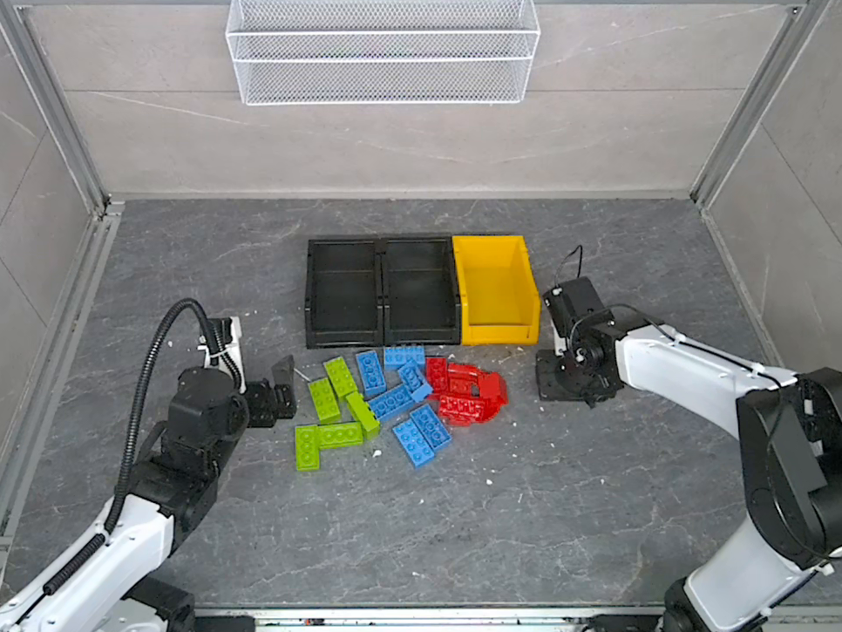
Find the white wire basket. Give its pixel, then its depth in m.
(487, 54), 0.957 m
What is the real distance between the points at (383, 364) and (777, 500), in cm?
58.0
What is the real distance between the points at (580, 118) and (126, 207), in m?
0.871
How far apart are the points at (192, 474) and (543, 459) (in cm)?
50.3
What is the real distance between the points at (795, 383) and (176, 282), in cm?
90.5
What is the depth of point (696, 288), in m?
1.104
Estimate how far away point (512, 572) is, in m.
0.812
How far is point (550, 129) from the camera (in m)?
1.146
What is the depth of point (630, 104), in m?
1.107
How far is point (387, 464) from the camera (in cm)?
89.9
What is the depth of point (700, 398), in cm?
57.6
